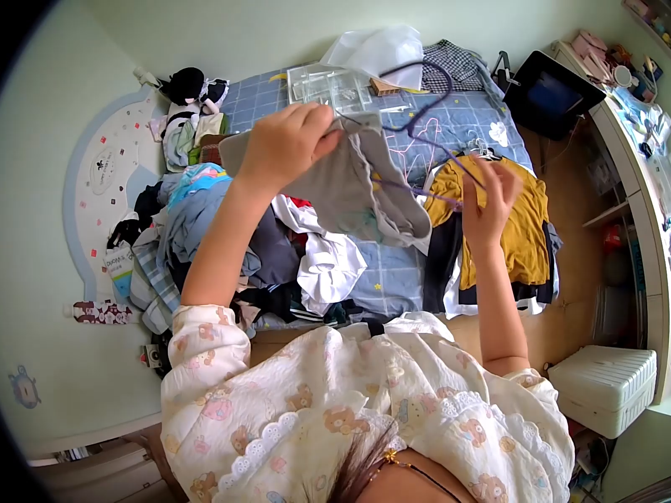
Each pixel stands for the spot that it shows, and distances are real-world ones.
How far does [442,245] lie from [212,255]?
765 mm

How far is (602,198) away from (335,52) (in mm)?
2130

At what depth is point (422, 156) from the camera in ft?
3.347

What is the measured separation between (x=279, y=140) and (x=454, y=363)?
36.3 cm

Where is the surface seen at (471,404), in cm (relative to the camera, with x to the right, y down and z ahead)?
(11.7, 13.7, 17.6)

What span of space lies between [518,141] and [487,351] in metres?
1.121

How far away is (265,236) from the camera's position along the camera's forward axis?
973mm

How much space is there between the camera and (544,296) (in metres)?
0.795

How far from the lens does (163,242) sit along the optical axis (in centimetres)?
88.4

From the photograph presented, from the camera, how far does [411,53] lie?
96.8 centimetres

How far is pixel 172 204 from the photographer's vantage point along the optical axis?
88.1cm

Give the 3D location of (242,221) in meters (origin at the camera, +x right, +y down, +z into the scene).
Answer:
(-0.113, -0.036, 0.295)

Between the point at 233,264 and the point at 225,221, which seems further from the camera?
the point at 233,264

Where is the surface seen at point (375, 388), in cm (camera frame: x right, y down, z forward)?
(4.2, 15.7, 26.4)

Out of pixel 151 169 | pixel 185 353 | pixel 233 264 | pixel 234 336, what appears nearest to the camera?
pixel 185 353

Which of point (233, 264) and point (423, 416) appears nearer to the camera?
point (423, 416)

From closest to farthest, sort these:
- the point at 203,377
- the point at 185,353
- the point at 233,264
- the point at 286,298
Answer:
the point at 203,377 < the point at 185,353 < the point at 233,264 < the point at 286,298

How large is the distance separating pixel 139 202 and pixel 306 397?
1.535 metres

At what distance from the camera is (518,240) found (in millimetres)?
827

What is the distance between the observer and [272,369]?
27.4cm

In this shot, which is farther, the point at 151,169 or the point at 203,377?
the point at 151,169

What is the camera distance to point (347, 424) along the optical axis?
0.595ft

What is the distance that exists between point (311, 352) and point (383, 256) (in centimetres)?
69.5
